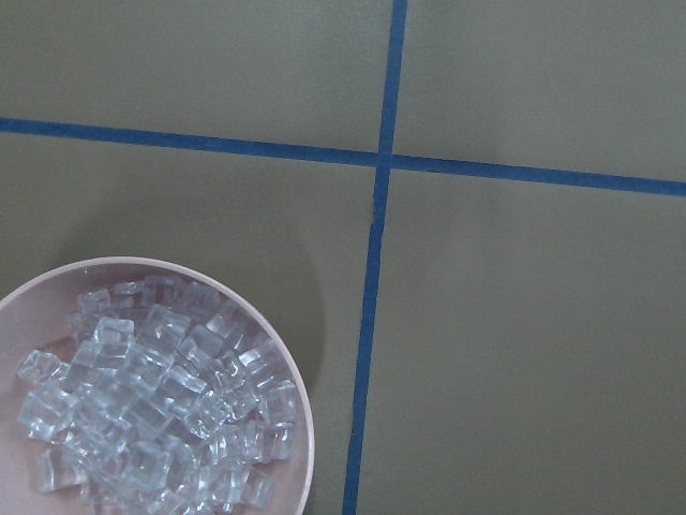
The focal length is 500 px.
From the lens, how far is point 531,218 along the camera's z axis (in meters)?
0.357

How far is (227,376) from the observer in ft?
1.004

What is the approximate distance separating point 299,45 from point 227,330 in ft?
0.673

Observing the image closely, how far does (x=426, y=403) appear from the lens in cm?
36.1

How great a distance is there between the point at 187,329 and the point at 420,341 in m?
0.162

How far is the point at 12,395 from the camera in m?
0.304

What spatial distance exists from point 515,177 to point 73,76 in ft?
1.061

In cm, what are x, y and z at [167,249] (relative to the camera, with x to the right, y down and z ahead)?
(-12.7, -0.5, 35.7)

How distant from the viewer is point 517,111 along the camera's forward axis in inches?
13.93

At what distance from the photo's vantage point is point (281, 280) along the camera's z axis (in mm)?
357

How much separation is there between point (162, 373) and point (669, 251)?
14.13 inches

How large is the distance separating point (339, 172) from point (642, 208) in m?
0.220

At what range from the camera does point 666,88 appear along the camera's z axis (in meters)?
0.354

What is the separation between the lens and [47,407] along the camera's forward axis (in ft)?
0.986

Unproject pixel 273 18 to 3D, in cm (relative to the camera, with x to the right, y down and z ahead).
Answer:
(-5.0, -16.8, 35.1)

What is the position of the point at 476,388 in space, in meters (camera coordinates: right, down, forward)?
(0.096, 0.097, 0.361)

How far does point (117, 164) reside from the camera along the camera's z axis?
35.4 centimetres

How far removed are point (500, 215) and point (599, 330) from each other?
0.365ft
